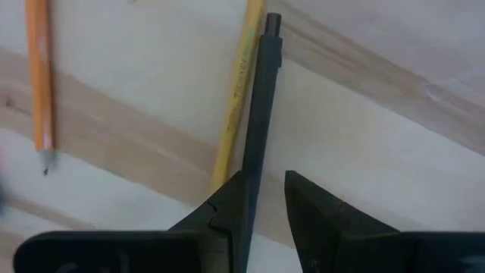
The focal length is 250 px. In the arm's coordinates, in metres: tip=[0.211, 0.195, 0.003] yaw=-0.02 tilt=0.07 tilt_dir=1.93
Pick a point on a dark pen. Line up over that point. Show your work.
Dark pen: at (258, 114)
Going straight down, the gripper lands at: (265, 167)
Error right in the image ≈ -0.005 m
Error up in the image ≈ 0.027 m
Image right, in the arm's axes = (cos(yaw), sin(yaw)) = (cos(-0.02), sin(-0.02)) = (1.000, -0.020)
Image up, in the arm's axes = (-sin(yaw), cos(yaw)) = (0.020, 1.000)
Move = error right * image right + error up * image up = -0.005 * (1.000, -0.020) + 0.027 * (0.020, 1.000) = (-0.004, 0.027) m
Goal = tip + move = (0.211, 0.195) + (-0.004, 0.027) = (0.207, 0.222) m
Length of the move = sqrt((-0.004)^2 + 0.027^2) = 0.027 m
Lined up already (within 0.02 m)? 0.027 >= 0.02, so no
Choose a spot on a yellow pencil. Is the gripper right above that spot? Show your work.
Yellow pencil: at (236, 90)
Going straight down, the gripper lands at: (265, 167)
Error right in the image ≈ -0.015 m
Error up in the image ≈ 0.037 m
Image right, in the arm's axes = (cos(yaw), sin(yaw)) = (cos(-0.02), sin(-0.02)) = (1.000, -0.020)
Image up, in the arm's axes = (-sin(yaw), cos(yaw)) = (0.020, 1.000)
Move = error right * image right + error up * image up = -0.015 * (1.000, -0.020) + 0.037 * (0.020, 1.000) = (-0.014, 0.037) m
Goal = tip + move = (0.211, 0.195) + (-0.014, 0.037) = (0.197, 0.232) m
Length of the move = sqrt((-0.014)^2 + 0.037^2) = 0.040 m
Lined up (within 0.02 m)? 0.040 >= 0.02, so no
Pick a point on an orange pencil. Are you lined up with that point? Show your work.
Orange pencil: at (39, 83)
Going straight down, the gripper lands at: (265, 167)
Error right in the image ≈ -0.110 m
Error up in the image ≈ 0.041 m
Image right, in the arm's axes = (cos(yaw), sin(yaw)) = (cos(-0.02), sin(-0.02)) = (1.000, -0.020)
Image up, in the arm's axes = (-sin(yaw), cos(yaw)) = (0.020, 1.000)
Move = error right * image right + error up * image up = -0.110 * (1.000, -0.020) + 0.041 * (0.020, 1.000) = (-0.109, 0.043) m
Goal = tip + move = (0.211, 0.195) + (-0.109, 0.043) = (0.102, 0.238) m
Length of the move = sqrt((-0.109)^2 + 0.043^2) = 0.117 m
Lined up (within 0.02 m)? 0.117 >= 0.02, so no
